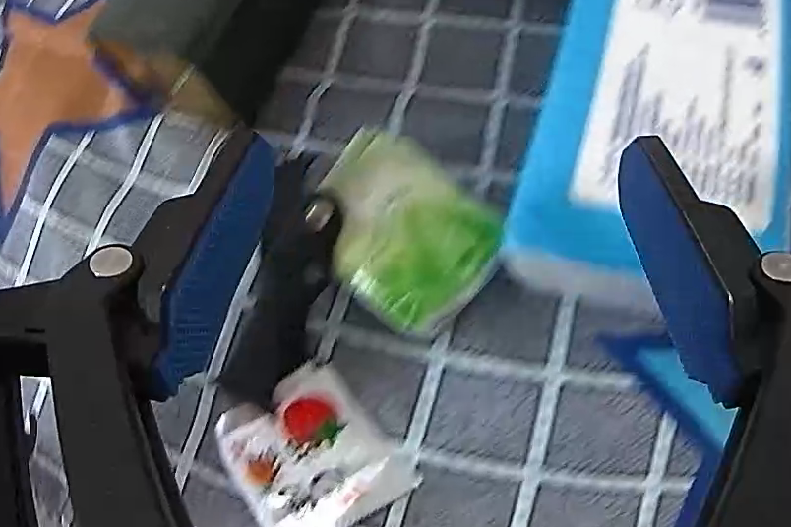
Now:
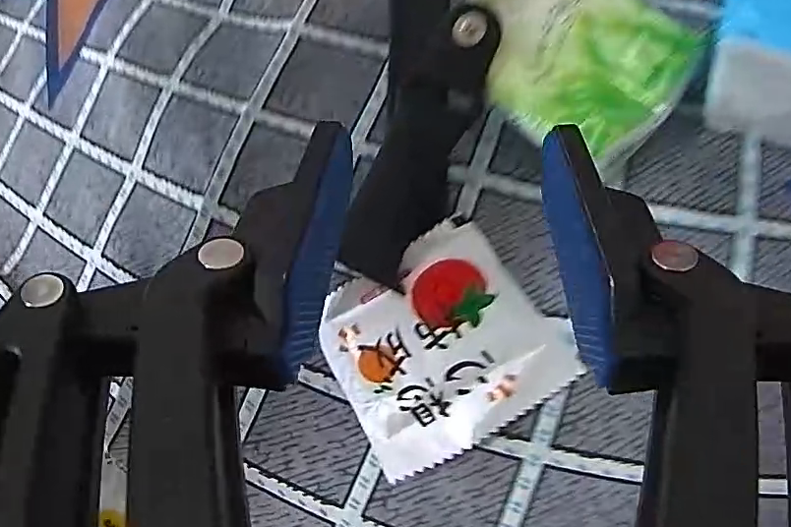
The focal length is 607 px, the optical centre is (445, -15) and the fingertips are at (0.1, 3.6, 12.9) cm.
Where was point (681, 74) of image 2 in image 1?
[486, 259]
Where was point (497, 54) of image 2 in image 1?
[341, 234]
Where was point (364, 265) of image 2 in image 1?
[248, 392]
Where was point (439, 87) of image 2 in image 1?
[299, 259]
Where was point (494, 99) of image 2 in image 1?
[340, 272]
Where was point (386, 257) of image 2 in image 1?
[262, 388]
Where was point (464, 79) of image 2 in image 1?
[316, 255]
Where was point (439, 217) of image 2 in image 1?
[302, 360]
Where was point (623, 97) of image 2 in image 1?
[439, 276]
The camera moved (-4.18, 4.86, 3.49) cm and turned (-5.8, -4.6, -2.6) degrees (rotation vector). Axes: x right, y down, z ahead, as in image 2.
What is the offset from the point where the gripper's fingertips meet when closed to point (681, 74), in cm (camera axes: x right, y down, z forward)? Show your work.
Match in image 1: (486, 259)
Lens distortion: too large to triangulate
Estimated depth ≈ 16.7 cm
Right of the camera ≈ 6.9 cm
Down from the camera ≈ 2.6 cm
From the fingertips = (right, down, depth) - fingertips = (6.9, 2.6, 16.7) - (0.1, 3.6, 12.9) = (6.8, -1.0, 3.8) cm
Between the fingers? no
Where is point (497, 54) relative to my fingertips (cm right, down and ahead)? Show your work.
Match in image 1: (341, 234)
Lens distortion: too large to triangulate
Estimated depth ≈ 18.8 cm
Right of the camera = (x - centre x) × depth / focal length = (497 - 445) × 18.8 / 607 = 1.6 cm
Down from the camera = (y - centre y) × depth / focal length = (54 - (-15)) × 18.8 / 607 = 2.1 cm
From the fingertips = (right, down, depth) - fingertips = (1.6, 2.1, 18.8) - (0.1, 3.6, 12.9) = (1.5, -1.5, 5.9) cm
Between the fingers? no
